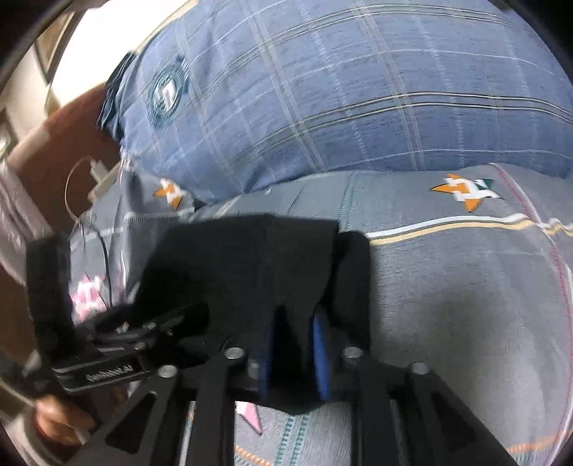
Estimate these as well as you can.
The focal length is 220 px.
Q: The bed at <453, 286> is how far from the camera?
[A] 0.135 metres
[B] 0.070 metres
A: A
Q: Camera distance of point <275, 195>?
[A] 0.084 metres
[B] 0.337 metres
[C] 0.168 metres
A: B
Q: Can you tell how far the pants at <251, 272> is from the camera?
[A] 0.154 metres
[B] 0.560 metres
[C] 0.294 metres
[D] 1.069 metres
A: A
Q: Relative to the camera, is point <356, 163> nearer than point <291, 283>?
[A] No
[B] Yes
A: A
